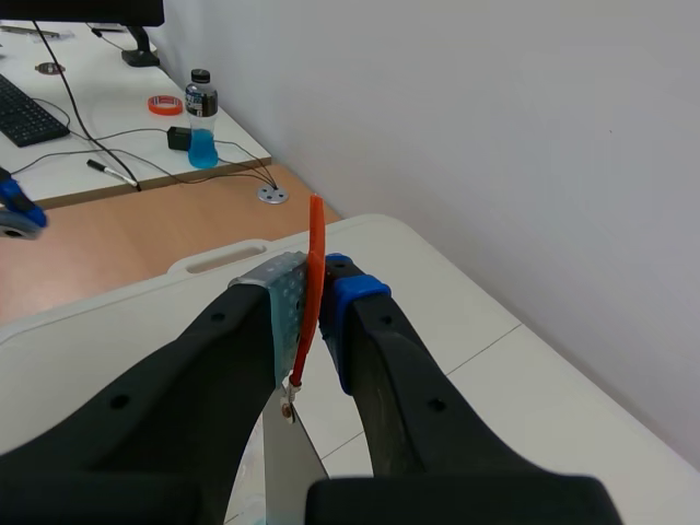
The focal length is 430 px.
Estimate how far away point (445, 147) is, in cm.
73.6
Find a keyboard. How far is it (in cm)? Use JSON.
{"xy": [27, 125], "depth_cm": 100.0}
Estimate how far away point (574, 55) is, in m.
0.537
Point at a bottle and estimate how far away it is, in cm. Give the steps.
Position in the image: (200, 93)
Edge pixels: (201, 69), (201, 167)
Span in pixels = 167 - 69 = 98 px
True span ≈ 22.8 cm
Distance = focal length × true span / span in pixels = 430 × 22.8 / 98 = 100.0 cm
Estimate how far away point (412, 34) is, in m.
0.708
